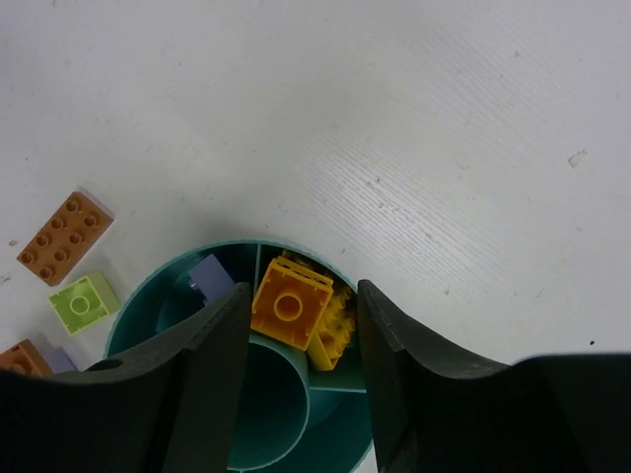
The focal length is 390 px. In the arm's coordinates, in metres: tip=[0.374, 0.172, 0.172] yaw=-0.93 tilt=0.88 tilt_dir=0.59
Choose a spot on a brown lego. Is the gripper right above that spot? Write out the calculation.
Brown lego: at (77, 224)
Where the gripper would land: (301, 280)
Offset right in the image ≈ -0.157 m
Offset up in the image ≈ 0.031 m
Image right, in the arm's axes = (cos(yaw), sin(yaw)) = (cos(-0.93), sin(-0.93)) = (0.598, -0.802)
Image up, in the arm's axes = (-sin(yaw), cos(yaw)) = (0.802, 0.598)
Move = offset right * image right + offset up * image up = -0.157 * (0.598, -0.802) + 0.031 * (0.802, 0.598) = (-0.069, 0.144) m
New position = tip + move = (0.374, 0.172) + (-0.069, 0.144) = (0.305, 0.316) m
Length of the move = sqrt((-0.069)^2 + 0.144^2) = 0.160 m
Lined up (within 0.02 m)? 0.160 >= 0.02, so no
